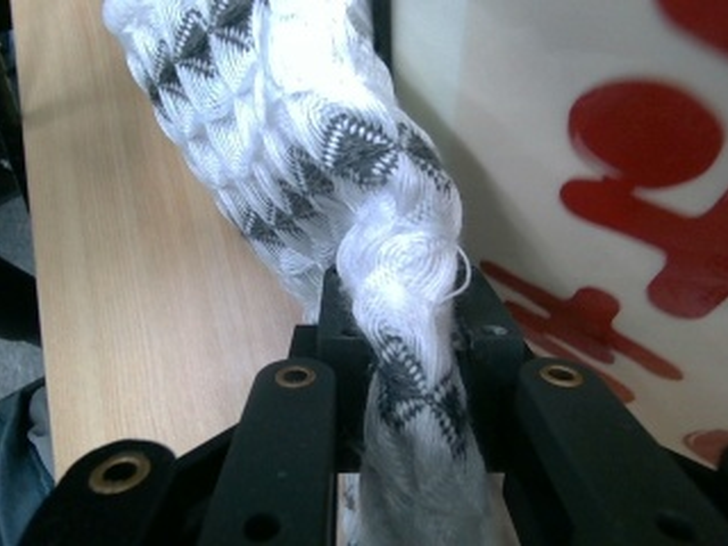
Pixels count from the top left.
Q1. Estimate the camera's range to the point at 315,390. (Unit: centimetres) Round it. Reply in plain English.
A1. The camera is separated from the point at 315,390 by 7 centimetres.

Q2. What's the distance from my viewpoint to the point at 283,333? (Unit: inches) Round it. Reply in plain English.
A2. From where the picture was taken, the point at 283,333 is about 7 inches away.

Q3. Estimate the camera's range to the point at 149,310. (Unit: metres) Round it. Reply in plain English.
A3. From the lens, the point at 149,310 is about 0.20 metres away.

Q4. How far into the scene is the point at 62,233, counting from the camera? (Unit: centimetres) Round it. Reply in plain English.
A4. The estimated depth of the point at 62,233 from the camera is 22 centimetres.

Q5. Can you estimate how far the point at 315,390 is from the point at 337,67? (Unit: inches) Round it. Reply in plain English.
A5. Measured point to point, the point at 337,67 and the point at 315,390 are 2 inches apart.

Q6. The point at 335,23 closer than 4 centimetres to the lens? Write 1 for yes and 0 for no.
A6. 0

